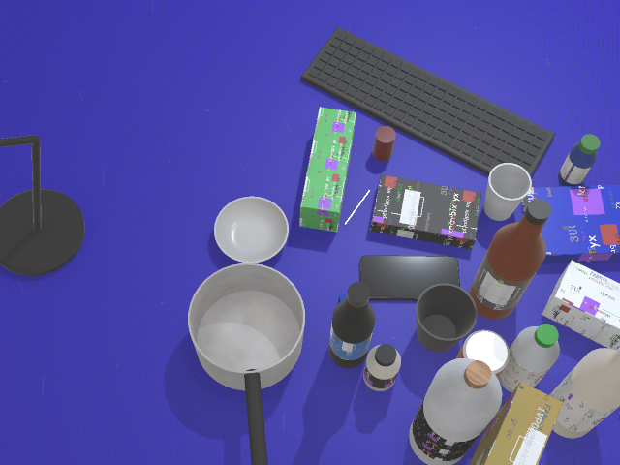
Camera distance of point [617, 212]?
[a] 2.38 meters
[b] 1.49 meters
b
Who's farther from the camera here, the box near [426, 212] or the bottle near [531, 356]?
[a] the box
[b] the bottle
a
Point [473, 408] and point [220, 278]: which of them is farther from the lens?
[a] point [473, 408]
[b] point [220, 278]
b
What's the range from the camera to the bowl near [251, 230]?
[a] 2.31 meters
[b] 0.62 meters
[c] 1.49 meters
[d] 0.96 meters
c
